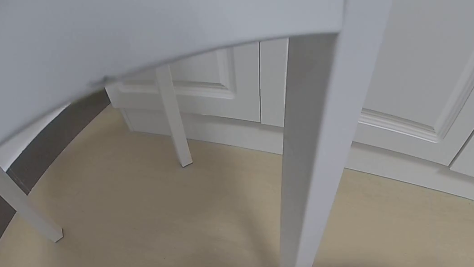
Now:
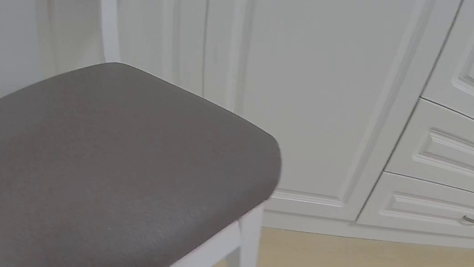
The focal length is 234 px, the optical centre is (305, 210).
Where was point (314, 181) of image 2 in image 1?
[406, 100]
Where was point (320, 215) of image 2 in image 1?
[406, 153]
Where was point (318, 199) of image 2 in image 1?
[407, 129]
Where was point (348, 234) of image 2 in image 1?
[435, 185]
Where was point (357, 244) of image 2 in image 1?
[444, 199]
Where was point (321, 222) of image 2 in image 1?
[405, 164]
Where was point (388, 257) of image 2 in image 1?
out of view
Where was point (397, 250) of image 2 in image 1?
out of view
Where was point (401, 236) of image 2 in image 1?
out of view
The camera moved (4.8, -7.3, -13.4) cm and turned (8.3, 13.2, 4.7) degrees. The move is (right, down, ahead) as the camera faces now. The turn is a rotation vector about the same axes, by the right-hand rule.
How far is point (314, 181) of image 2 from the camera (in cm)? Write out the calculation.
In image 1: (406, 100)
Lens distortion: too large to triangulate
Estimated depth ~ 54.1 cm
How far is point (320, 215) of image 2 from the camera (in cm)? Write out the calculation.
In image 1: (406, 153)
Lens distortion: too large to triangulate
Estimated depth ~ 62.3 cm
